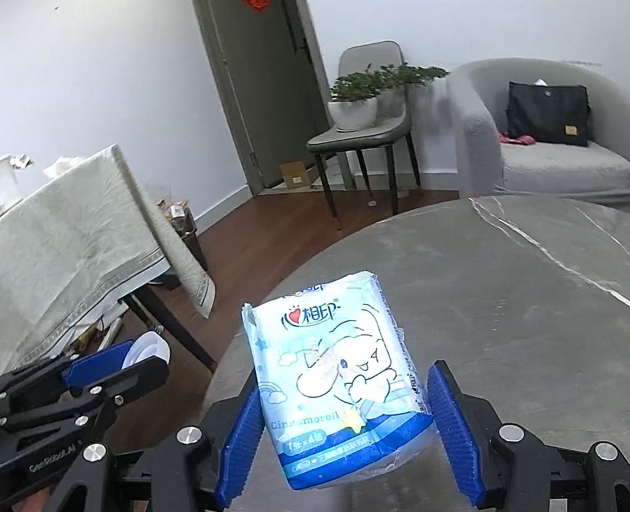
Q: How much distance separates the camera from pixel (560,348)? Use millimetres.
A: 171 millimetres
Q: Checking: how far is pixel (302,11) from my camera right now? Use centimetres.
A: 153.0 centimetres
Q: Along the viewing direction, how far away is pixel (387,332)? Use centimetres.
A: 11.3 centimetres
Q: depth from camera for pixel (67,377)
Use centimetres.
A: 16.6 centimetres
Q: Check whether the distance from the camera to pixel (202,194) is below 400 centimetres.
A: yes
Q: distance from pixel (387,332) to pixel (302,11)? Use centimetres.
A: 198.1 centimetres
